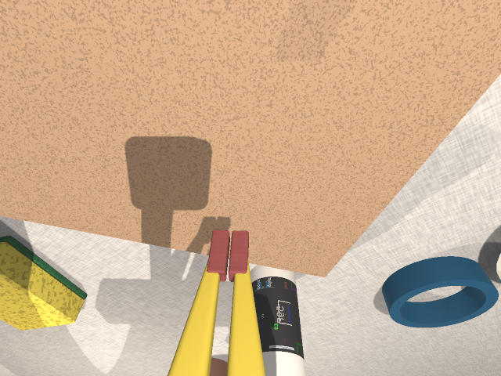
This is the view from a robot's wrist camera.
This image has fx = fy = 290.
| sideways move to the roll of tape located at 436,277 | 17.0 cm to the right |
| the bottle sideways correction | 3.0 cm to the right |
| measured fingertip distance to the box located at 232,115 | 5.1 cm |
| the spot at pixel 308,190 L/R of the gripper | Right |
